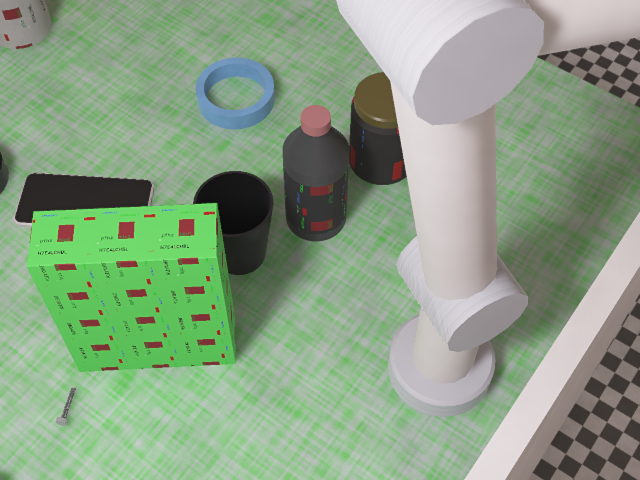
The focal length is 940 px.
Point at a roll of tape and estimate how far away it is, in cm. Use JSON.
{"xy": [229, 71], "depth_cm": 118.7}
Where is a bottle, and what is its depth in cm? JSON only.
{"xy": [315, 176], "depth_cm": 96.0}
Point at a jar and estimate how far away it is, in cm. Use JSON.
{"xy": [375, 133], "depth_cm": 102.2}
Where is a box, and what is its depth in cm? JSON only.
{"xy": [136, 285], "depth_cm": 83.4}
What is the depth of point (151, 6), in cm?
126.4
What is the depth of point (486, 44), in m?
0.482
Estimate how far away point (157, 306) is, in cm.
86.8
